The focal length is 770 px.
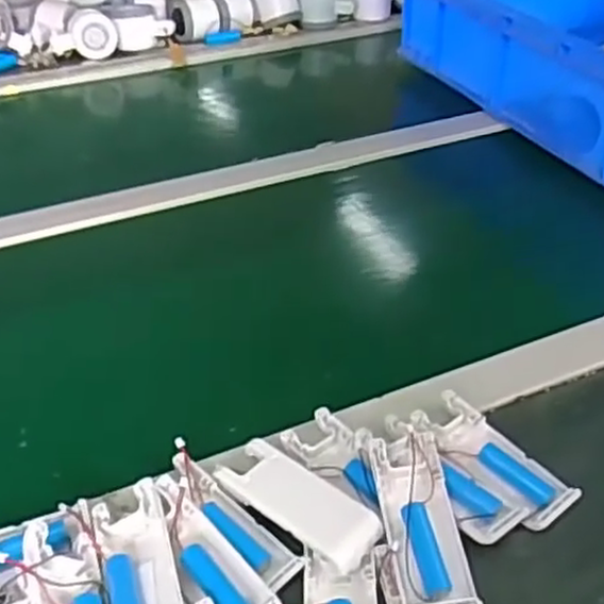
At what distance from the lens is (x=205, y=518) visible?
433 millimetres

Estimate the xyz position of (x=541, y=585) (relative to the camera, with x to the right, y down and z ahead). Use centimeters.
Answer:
(13.1, 15.5, 42.5)

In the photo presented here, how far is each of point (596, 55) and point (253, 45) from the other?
0.491 meters

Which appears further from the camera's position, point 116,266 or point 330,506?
point 116,266

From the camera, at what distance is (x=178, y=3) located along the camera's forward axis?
1.024 m

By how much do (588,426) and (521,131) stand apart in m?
0.416

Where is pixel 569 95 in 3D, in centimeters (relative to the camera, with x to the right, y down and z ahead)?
(26.2, -20.3, 76.0)

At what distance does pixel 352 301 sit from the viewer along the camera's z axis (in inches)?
26.45

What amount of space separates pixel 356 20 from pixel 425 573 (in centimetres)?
87.9

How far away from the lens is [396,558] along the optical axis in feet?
1.372

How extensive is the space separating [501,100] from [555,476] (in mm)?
492

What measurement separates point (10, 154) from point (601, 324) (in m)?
0.776

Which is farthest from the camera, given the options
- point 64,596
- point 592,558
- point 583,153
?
point 583,153

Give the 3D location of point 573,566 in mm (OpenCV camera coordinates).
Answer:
(152, 148, 434)

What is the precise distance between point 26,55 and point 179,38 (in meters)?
0.196

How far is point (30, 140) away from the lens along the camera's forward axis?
3.347ft

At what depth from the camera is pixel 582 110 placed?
2.455 ft

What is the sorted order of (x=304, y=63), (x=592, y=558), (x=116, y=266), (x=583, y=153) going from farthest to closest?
1. (x=304, y=63)
2. (x=583, y=153)
3. (x=116, y=266)
4. (x=592, y=558)

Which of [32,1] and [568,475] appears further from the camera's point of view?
[32,1]

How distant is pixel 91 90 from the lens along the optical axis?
1006 mm

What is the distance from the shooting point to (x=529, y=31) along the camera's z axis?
78.0 centimetres

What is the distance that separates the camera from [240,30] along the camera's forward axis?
105.1 cm

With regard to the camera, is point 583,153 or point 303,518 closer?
point 303,518
